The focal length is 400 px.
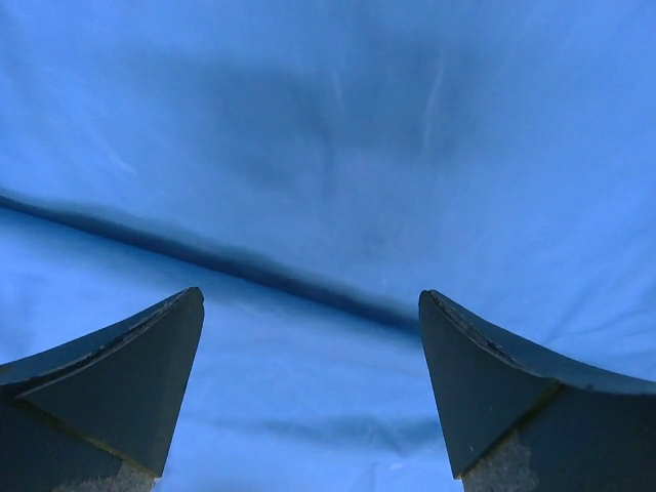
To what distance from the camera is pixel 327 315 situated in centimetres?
23.9

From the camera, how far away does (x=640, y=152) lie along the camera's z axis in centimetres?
17.3

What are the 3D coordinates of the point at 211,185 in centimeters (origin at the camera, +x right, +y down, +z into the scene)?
(-5.2, -2.9, 18.7)

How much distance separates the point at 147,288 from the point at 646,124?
256 millimetres

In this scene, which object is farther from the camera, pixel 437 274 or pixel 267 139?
pixel 437 274

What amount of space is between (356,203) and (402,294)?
0.218ft

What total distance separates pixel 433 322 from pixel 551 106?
0.104 metres

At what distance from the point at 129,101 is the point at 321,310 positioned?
0.144 m

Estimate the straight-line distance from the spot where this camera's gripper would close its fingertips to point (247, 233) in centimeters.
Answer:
6.8

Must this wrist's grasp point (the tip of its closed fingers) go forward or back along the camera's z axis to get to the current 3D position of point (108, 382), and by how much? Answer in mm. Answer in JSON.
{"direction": "back", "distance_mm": 64}

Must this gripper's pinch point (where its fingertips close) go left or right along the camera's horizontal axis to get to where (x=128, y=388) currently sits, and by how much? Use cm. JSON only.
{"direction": "left", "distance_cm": 4.1}

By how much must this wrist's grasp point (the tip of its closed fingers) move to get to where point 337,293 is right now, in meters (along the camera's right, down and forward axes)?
(0.013, 0.009, 0.078)

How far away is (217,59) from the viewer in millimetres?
154

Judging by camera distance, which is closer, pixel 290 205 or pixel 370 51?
pixel 370 51

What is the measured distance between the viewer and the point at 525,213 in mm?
193

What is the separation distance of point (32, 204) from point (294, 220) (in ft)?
0.424

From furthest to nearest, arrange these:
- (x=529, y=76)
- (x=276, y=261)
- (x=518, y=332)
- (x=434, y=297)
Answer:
(x=518, y=332)
(x=276, y=261)
(x=529, y=76)
(x=434, y=297)

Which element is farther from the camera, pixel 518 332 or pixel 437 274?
pixel 518 332

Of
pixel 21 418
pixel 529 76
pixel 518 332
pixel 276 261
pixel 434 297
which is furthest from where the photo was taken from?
pixel 518 332

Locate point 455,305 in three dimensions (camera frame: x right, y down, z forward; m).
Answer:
(0.040, 0.018, 0.120)

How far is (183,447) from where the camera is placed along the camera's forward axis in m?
0.344

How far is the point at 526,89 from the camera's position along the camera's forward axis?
158 millimetres

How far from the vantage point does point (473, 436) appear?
96 millimetres

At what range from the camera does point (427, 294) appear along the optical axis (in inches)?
5.53

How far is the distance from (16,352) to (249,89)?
0.811 feet

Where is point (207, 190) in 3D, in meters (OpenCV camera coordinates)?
(-0.054, -0.027, 0.189)

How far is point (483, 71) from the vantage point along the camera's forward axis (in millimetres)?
154
